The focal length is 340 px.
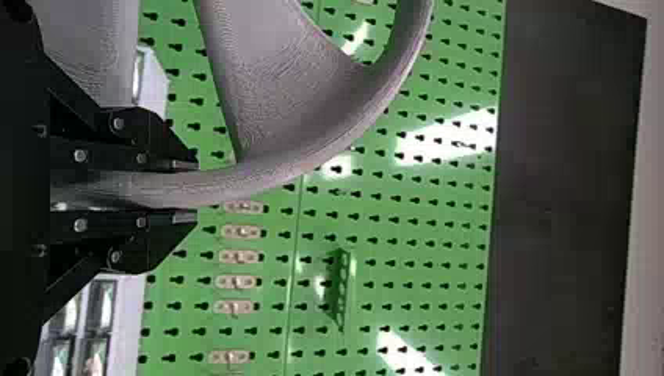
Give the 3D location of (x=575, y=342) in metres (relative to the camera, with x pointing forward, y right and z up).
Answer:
(1.003, 0.725, -0.454)

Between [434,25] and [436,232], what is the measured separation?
1.617 ft

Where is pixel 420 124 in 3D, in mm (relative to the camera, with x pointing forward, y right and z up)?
(788, 202, 155)

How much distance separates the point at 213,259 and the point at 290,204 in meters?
0.183

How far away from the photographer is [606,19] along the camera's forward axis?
105.5 centimetres

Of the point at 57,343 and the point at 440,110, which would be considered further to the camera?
the point at 440,110

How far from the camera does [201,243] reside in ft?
2.124

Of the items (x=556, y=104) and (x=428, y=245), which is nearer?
(x=428, y=245)

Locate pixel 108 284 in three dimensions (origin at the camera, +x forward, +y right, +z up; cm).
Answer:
(46.8, -31.4, -13.0)

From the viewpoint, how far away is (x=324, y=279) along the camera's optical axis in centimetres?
71.5

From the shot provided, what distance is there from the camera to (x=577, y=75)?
1.018 metres

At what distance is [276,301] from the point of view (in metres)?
0.686

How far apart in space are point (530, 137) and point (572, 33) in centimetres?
36.3

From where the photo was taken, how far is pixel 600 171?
104.6cm

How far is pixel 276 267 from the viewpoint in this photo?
0.687 meters

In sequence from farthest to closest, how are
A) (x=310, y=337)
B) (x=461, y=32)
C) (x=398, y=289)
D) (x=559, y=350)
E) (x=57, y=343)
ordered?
(x=559, y=350) > (x=461, y=32) > (x=398, y=289) > (x=310, y=337) > (x=57, y=343)

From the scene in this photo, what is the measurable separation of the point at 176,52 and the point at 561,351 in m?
1.267

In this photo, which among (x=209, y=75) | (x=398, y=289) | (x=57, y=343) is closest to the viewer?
(x=57, y=343)

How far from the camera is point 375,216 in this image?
2.510ft

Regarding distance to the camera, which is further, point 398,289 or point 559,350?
point 559,350

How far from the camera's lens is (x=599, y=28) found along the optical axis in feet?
3.432

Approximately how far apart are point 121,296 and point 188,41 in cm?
47.1

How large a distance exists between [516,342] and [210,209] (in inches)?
34.84
